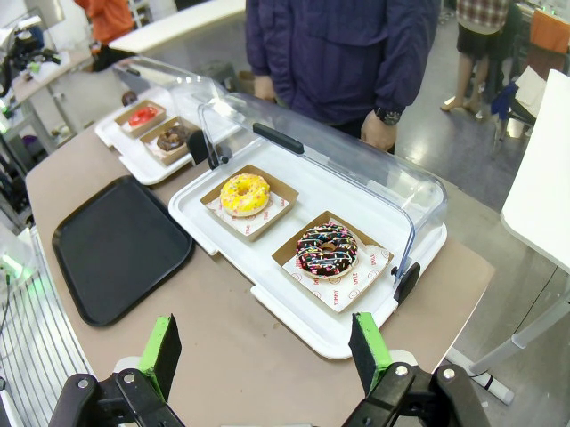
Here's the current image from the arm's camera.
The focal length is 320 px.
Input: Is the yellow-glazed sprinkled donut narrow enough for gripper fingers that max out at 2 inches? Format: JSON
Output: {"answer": false}
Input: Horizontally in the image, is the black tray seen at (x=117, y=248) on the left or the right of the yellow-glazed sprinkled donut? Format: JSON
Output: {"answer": "left"}
